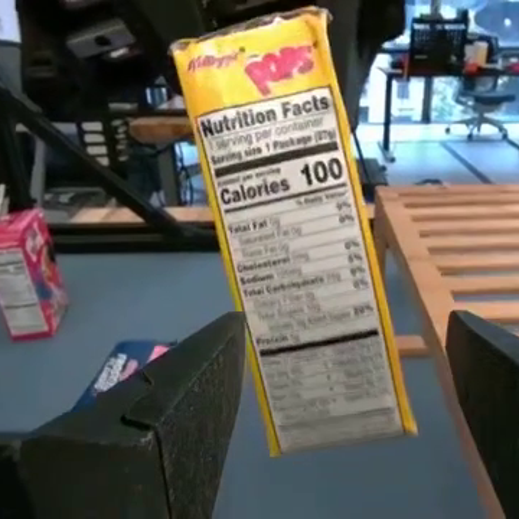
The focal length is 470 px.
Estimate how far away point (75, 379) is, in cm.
43.9
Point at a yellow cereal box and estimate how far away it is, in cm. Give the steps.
Position in the image: (255, 72)
Edge pixels: (221, 250), (367, 219)
Span in pixels = √((367 − 221)² + (250 − 219)²) = 149 px
Actual span ≈ 4.1 cm
Depth = focal length × actual span / span in pixels = 470 × 4.1 / 149 = 12.9 cm
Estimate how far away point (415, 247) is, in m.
0.305
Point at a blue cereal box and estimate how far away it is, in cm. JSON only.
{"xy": [134, 353], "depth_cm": 27.3}
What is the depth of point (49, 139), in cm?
61.1
